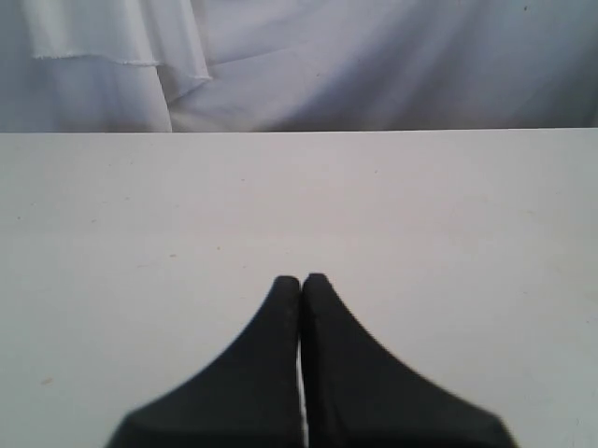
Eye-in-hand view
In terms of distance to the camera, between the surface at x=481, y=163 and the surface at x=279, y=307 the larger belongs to the surface at x=481, y=163.
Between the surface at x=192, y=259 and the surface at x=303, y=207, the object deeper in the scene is the surface at x=303, y=207.
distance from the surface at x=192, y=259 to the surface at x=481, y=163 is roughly 37 cm
